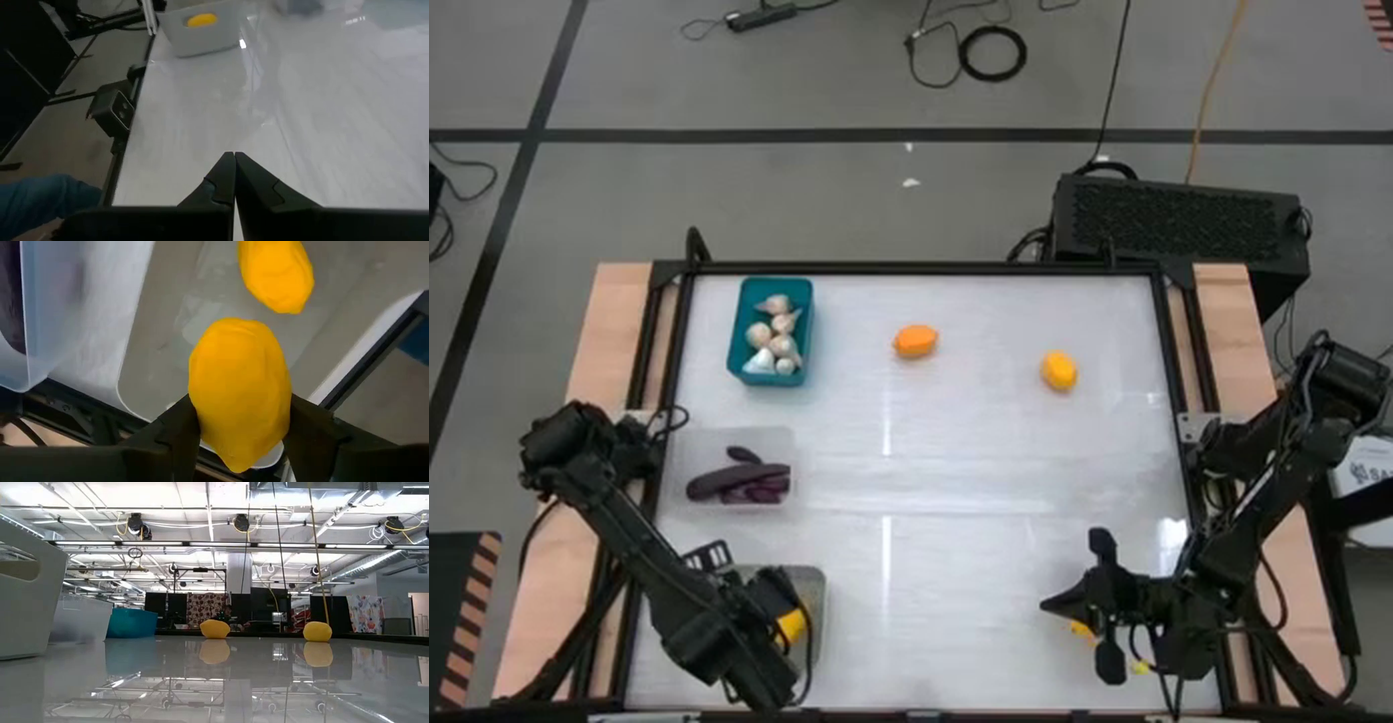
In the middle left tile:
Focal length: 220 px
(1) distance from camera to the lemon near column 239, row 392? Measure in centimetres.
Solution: Maybe 8 cm.
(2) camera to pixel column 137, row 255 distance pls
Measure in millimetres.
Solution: Estimated at 191 mm.
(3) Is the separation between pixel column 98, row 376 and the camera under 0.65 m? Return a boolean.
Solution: true
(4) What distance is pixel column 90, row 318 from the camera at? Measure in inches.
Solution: It's 9 in away.
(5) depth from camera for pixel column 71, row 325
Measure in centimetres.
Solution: I'd estimate 24 cm.
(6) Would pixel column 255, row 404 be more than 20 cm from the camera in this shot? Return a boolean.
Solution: false
